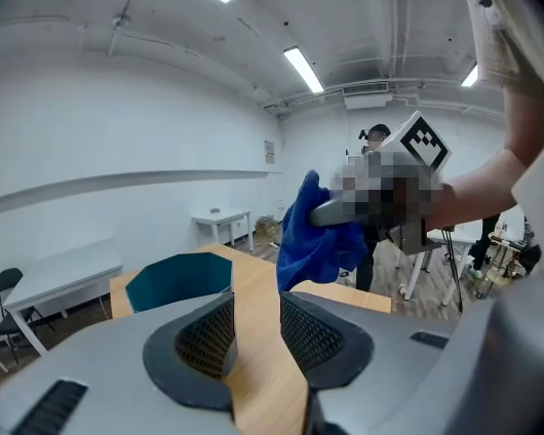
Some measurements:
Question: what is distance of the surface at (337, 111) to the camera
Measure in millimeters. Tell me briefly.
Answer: The z-distance from the camera to the surface at (337, 111) is 3355 millimeters.

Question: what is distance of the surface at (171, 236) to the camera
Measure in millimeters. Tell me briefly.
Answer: The z-distance from the camera to the surface at (171, 236) is 2057 millimeters.

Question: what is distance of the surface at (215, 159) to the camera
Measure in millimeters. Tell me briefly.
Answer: The z-distance from the camera to the surface at (215, 159) is 2481 millimeters.

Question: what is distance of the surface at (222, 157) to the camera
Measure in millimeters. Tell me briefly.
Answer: The z-distance from the camera to the surface at (222, 157) is 2611 millimeters.

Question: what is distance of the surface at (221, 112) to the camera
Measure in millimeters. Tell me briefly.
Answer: The z-distance from the camera to the surface at (221, 112) is 2440 millimeters.

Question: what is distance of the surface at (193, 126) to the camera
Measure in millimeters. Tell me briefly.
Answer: The z-distance from the camera to the surface at (193, 126) is 2044 millimeters.

